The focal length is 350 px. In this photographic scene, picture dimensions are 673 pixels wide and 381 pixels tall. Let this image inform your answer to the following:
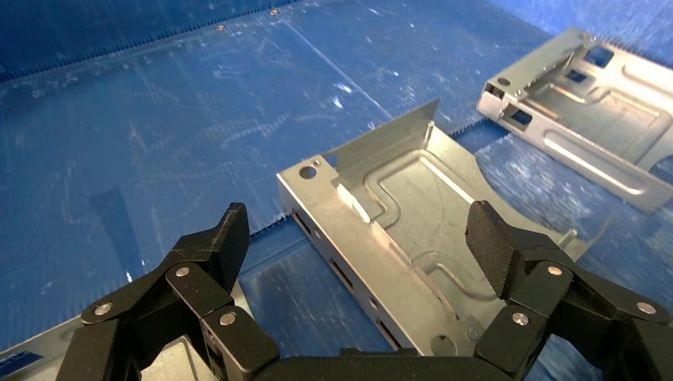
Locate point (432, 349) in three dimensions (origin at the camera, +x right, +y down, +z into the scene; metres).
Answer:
(0.033, 0.053, 0.118)

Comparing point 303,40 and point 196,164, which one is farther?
point 303,40

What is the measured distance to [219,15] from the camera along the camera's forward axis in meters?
0.303

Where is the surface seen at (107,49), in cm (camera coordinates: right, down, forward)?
(-18.5, -11.7, 27.6)

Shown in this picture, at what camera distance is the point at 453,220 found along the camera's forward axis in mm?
179

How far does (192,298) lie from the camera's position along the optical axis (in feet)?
0.305

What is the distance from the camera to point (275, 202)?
19.0 centimetres

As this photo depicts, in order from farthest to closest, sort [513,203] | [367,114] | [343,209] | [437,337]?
[367,114] > [513,203] > [343,209] > [437,337]

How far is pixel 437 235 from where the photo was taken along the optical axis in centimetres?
17.4

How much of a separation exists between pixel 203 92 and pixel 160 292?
7.19 inches

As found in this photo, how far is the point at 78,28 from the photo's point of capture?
25.7 cm

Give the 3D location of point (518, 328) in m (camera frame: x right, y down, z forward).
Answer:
(0.043, 0.031, 0.080)

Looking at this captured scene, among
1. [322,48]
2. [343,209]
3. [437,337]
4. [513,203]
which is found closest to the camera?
[437,337]

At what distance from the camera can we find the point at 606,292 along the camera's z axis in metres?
0.097

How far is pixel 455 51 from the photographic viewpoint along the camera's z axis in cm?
28.5

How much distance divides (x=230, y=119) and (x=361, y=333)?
16.1cm

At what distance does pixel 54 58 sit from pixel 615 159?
1.257 ft

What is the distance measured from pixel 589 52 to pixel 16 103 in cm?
41.7

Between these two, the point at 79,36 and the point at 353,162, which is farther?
the point at 79,36

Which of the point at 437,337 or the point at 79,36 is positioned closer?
the point at 437,337

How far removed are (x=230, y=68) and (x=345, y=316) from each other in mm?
208

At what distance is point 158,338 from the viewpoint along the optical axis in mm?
101
